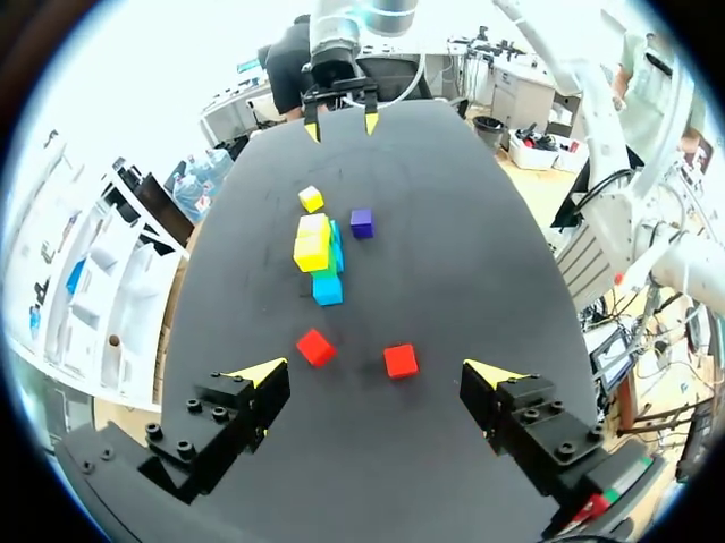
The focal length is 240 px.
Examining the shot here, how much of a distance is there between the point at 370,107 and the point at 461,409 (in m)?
0.460

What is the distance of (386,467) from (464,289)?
9.52 inches

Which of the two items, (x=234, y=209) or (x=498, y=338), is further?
(x=234, y=209)

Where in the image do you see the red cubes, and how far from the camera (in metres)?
(315, 347), 0.257 metres

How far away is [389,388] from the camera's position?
9.73 inches

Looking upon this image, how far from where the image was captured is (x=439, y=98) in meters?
2.241

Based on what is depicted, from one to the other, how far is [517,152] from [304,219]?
194.6 cm

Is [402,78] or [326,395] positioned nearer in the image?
[326,395]

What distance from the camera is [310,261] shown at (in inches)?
10.06

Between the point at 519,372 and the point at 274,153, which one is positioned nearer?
the point at 519,372

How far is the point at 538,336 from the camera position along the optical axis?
0.238m

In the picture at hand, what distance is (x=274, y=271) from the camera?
0.360m

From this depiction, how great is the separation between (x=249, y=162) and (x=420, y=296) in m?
0.606

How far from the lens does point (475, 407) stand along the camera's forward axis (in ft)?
0.267

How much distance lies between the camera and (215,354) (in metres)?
0.301

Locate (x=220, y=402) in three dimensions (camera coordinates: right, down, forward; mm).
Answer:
(-49, 44, 62)

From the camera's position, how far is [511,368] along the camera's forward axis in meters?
0.228

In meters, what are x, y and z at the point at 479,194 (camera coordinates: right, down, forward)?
(0.208, -0.140, 0.376)
